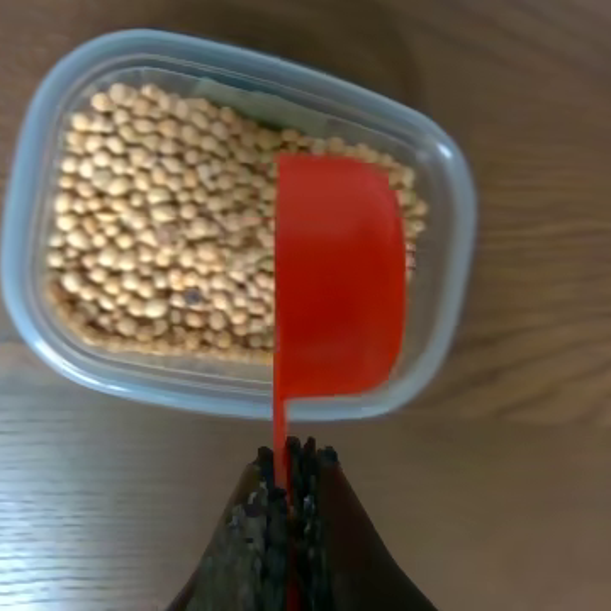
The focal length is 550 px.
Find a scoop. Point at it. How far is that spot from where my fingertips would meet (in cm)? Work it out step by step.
Where the fingertips would meet: pixel (273, 504), depth ≈ 9.5 cm
Scoop: pixel (338, 213), depth ≈ 11.4 cm
Forward = object depth - fingertip depth = 11.4 - 9.5 = 1.9 cm
Right of the fingertips ≈ 1.3 cm
Down from the fingertips ≈ -5.3 cm
Total distance = sqrt(forward^2 + right^2 + down^2) = sqrt(1.9^2 + 1.3^2 + (-5.3)^2) = 5.8 cm
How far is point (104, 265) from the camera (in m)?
0.188
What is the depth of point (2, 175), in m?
0.223
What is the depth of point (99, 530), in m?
0.253
